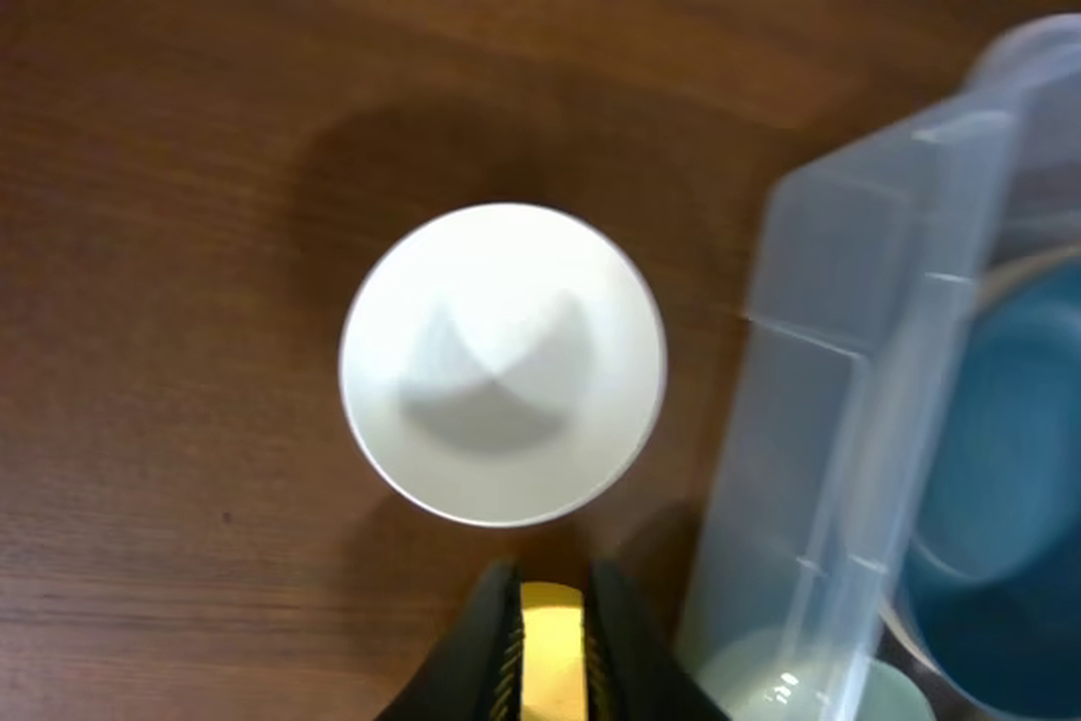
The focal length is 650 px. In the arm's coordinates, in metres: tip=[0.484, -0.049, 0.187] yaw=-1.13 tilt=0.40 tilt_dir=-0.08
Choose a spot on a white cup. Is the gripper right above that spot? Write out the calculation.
White cup: pixel (505, 353)
Where the gripper would land: (465, 390)
Error right in the image ~ 0.018 m
Error up in the image ~ 0.016 m
Image right, in the arm's axes = (cos(yaw), sin(yaw)) = (cos(-1.13), sin(-1.13)) = (0.427, -0.904)
Image up, in the arm's axes = (-sin(yaw), cos(yaw)) = (0.904, 0.427)
Move = error right * image right + error up * image up = 0.018 * (0.427, -0.904) + 0.016 * (0.904, 0.427) = (0.022, -0.009) m
Goal = tip + move = (0.484, -0.049) + (0.022, -0.009) = (0.506, -0.058) m
Length of the move = sqrt(0.022**2 + (-0.009)**2) = 0.024 m
Lined up (within 0.02 m)? 0.024 >= 0.02, so no
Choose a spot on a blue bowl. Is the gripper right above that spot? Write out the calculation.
Blue bowl: pixel (1047, 587)
Where the gripper would land: (465, 390)
Error right in the image ~ 0.281 m
Error up in the image ~ -0.100 m
Image right, in the arm's axes = (cos(yaw), sin(yaw)) = (cos(-1.13), sin(-1.13)) = (0.427, -0.904)
Image up, in the arm's axes = (-sin(yaw), cos(yaw)) = (0.904, 0.427)
Move = error right * image right + error up * image up = 0.281 * (0.427, -0.904) + (-0.100) * (0.904, 0.427) = (0.030, -0.297) m
Goal = tip + move = (0.484, -0.049) + (0.030, -0.297) = (0.514, -0.346) m
Length of the move = sqrt(0.030**2 + (-0.297)**2) = 0.299 m
Lined up (within 0.02 m)? 0.299 >= 0.02, so no
